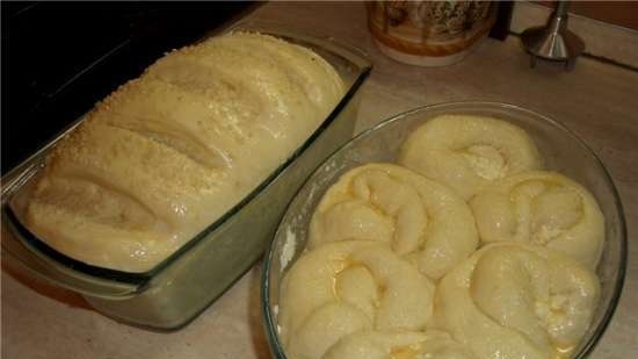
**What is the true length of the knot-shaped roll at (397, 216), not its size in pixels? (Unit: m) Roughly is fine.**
It's about 0.10 m long.

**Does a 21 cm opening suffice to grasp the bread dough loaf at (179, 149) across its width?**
Yes

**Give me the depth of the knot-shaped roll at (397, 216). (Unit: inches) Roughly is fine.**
Roughly 25 in.

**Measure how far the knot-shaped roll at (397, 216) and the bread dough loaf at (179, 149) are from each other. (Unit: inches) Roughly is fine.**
6 in

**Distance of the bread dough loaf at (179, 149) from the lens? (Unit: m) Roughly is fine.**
It's roughly 0.67 m from the lens.

